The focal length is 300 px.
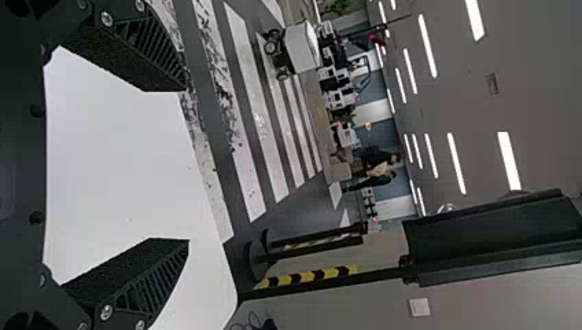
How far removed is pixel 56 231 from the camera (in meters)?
0.336

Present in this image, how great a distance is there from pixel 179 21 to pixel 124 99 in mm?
2052

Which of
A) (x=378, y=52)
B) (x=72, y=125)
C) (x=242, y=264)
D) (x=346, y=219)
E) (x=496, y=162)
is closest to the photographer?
(x=72, y=125)

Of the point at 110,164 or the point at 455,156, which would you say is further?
the point at 455,156

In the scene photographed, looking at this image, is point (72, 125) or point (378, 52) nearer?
point (72, 125)

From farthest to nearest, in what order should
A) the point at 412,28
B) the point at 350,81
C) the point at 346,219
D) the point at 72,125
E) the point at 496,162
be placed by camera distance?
the point at 350,81, the point at 346,219, the point at 412,28, the point at 496,162, the point at 72,125

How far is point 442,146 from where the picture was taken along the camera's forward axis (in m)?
6.702

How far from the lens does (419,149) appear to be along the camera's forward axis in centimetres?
979.0

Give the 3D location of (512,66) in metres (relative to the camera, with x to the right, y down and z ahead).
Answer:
(2.244, -1.003, 3.055)

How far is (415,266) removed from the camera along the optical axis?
1.361m

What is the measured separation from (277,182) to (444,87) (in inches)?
157.17

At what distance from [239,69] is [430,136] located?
20.226 feet

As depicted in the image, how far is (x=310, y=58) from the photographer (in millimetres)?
4422

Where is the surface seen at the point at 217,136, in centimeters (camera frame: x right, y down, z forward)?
(-61.6, -21.2, 235.1)

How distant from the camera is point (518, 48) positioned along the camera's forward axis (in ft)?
9.481

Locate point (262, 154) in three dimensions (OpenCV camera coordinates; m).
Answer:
(-0.354, -0.097, 3.226)

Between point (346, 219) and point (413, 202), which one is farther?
point (413, 202)

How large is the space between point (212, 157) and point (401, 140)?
13.334 m

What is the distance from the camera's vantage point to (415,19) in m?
6.389

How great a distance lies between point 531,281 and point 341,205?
590.3 cm

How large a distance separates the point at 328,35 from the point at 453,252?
28.015 feet

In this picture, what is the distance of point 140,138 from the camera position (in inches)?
19.60

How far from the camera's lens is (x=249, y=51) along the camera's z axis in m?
3.582
